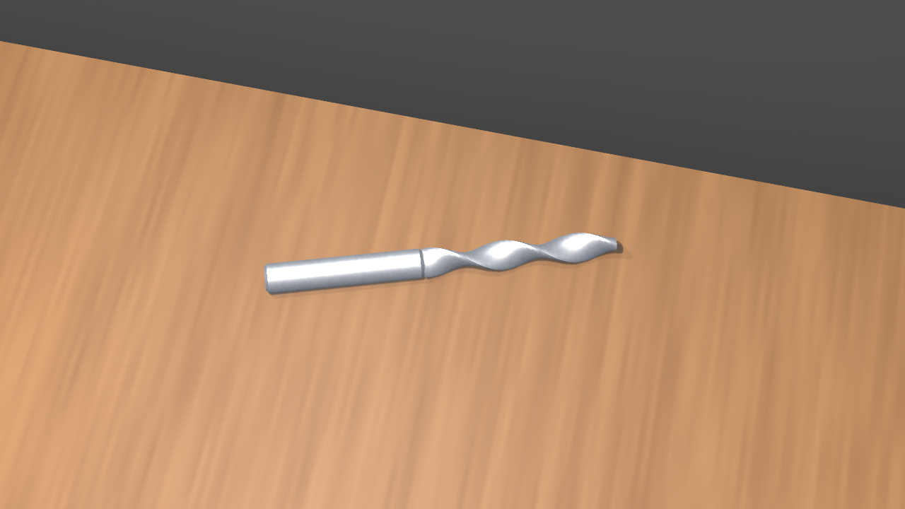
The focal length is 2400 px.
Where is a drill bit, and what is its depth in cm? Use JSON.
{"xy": [426, 262], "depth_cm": 53.4}
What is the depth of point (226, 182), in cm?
55.5
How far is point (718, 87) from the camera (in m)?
0.530
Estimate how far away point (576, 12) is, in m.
0.523
